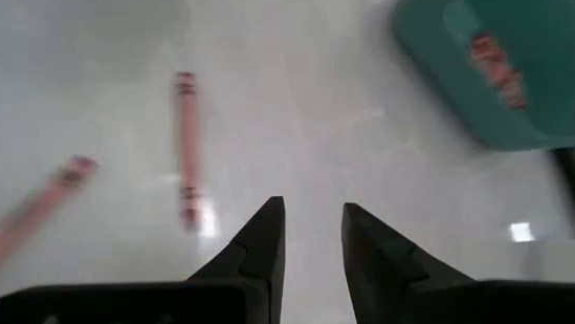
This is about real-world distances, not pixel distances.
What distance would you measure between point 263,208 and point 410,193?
0.725ft

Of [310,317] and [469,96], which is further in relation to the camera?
[469,96]

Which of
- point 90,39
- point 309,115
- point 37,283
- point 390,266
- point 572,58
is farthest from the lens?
point 572,58

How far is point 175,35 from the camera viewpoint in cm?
21.7

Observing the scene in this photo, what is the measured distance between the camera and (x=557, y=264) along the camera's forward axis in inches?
14.15

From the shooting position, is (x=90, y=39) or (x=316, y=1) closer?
(x=90, y=39)

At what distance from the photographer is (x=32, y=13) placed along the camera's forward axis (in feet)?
0.588

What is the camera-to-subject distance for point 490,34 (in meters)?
0.370

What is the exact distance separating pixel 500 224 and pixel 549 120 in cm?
11.6

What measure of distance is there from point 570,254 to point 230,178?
1.236 ft

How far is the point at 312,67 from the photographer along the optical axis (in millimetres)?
267

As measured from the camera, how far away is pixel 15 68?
0.170 metres

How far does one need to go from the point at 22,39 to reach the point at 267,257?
0.627ft

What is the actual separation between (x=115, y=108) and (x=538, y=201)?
43.0 centimetres

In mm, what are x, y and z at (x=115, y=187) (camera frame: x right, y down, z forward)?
(-93, 14, 182)

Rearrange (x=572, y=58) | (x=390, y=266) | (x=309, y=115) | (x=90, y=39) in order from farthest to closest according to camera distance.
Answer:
(x=572, y=58) > (x=309, y=115) > (x=90, y=39) > (x=390, y=266)

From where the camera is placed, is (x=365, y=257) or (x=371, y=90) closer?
(x=365, y=257)

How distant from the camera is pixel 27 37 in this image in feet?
0.577

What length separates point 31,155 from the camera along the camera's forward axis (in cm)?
16.6

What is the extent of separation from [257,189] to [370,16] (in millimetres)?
202

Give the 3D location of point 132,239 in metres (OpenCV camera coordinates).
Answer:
(-0.083, 0.041, 0.180)

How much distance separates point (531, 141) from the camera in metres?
0.293

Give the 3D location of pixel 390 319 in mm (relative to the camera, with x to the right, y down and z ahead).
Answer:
(21, 33, 71)
